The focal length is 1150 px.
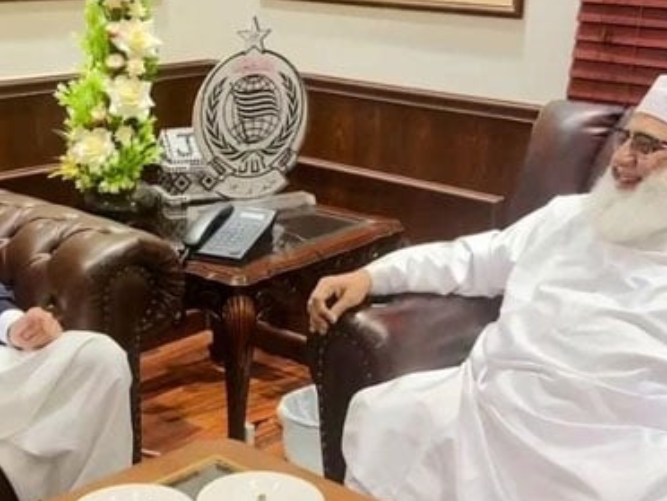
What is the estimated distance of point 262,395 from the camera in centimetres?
345

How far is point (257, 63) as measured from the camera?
114 inches

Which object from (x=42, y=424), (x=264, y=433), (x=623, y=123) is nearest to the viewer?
(x=42, y=424)

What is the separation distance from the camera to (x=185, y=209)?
2.97m

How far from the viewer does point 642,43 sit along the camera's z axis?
114 inches

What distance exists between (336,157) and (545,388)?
1.60 meters

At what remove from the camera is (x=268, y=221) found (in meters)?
2.78

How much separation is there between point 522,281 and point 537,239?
103 mm

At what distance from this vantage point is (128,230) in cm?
242

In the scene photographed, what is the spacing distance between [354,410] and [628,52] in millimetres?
1249

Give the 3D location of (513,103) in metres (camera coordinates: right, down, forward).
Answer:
(0.48, -0.40, 3.13)

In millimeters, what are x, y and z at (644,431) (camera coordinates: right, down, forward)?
(546, 319, 2033)

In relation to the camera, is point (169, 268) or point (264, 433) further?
point (264, 433)

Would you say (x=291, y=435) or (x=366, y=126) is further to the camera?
(x=366, y=126)

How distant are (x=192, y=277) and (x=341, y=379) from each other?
498 mm

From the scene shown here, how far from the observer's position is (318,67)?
3.54 meters

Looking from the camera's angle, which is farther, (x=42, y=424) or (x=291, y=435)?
(x=291, y=435)

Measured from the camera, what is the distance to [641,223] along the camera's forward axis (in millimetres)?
2227

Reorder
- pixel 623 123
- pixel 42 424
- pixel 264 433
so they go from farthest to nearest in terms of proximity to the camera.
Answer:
1. pixel 264 433
2. pixel 623 123
3. pixel 42 424

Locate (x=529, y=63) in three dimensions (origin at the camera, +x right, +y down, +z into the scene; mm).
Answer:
(520, -494, 3097)

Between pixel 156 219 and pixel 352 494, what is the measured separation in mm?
1270

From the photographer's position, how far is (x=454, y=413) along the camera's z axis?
7.09 ft

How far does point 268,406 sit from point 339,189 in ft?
2.33
